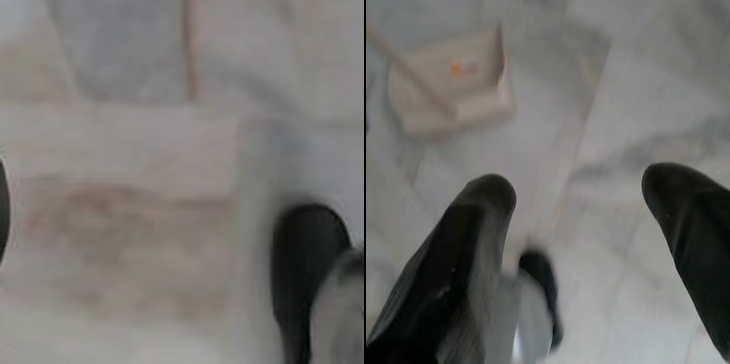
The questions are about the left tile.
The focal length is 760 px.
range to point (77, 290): 68.9 centimeters
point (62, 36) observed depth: 67.1 centimeters
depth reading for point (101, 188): 68.0 centimeters
